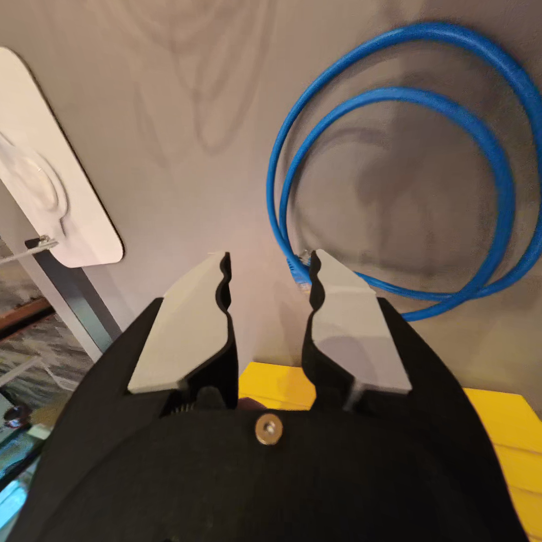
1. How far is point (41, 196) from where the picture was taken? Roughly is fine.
0.29m.
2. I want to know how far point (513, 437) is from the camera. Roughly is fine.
0.16m.
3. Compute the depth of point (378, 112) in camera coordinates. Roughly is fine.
0.14m.
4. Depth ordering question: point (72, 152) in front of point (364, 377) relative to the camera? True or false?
False.
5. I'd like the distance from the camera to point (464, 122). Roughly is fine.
0.12m.
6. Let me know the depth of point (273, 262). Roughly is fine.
0.22m.
